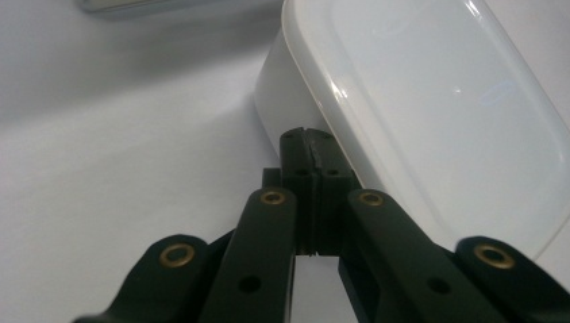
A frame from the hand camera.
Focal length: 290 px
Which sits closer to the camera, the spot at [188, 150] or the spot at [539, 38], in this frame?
spot at [188, 150]

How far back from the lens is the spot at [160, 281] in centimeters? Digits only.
5.5

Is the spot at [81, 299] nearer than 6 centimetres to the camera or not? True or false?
False

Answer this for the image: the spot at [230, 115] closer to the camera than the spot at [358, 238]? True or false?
False

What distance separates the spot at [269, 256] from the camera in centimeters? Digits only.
5.9

